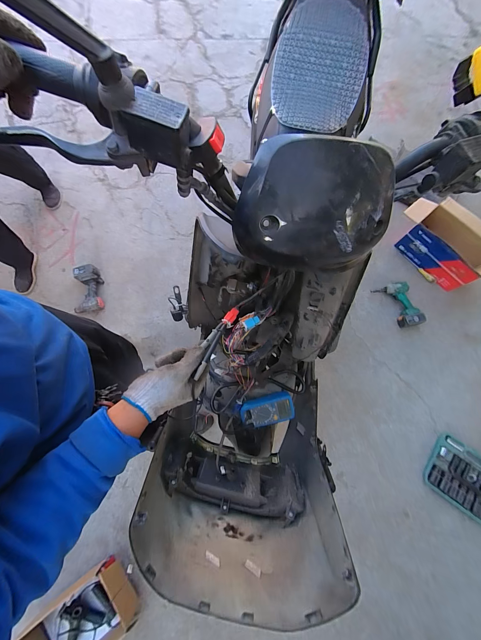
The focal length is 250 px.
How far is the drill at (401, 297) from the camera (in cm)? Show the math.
Edge pixels: (388, 284), (411, 327)
Physical size ≈ 25.5 cm
Size in the image = √((411 - 388)² + (327 - 284)²) = 49 px
Distance from the camera = focal length × physical size / size in the image = 250 × 25.5 / 49 = 130.1 cm
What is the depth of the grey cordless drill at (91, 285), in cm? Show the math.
Edge pixels: (87, 264), (90, 313)
Physical size ≈ 25.7 cm
Size in the image = √((90 - 87)² + (313 - 264)²) = 49 px
Distance from the camera = focal length × physical size / size in the image = 250 × 25.7 / 49 = 131.1 cm
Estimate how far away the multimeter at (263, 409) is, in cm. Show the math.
Edge pixels: (240, 417), (293, 403)
Physical size ≈ 14.3 cm
Size in the image = √((293 - 240)² + (417 - 403)²) = 55 px
Distance from the camera = focal length × physical size / size in the image = 250 × 14.3 / 55 = 65.0 cm
